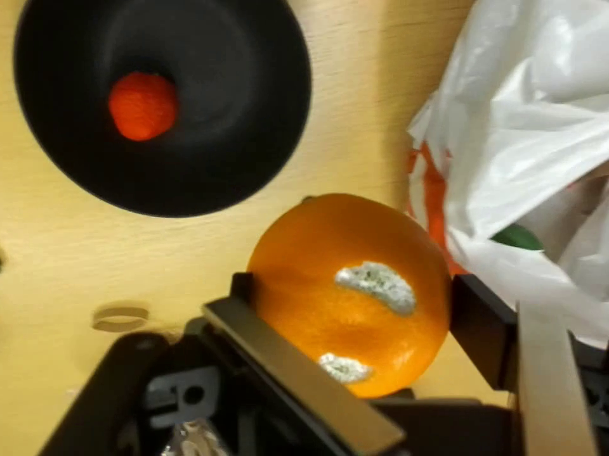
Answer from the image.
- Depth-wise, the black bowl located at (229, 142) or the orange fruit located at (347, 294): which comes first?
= orange fruit
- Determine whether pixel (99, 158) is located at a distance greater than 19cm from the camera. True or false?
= True
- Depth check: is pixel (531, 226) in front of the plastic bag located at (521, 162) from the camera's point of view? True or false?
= False
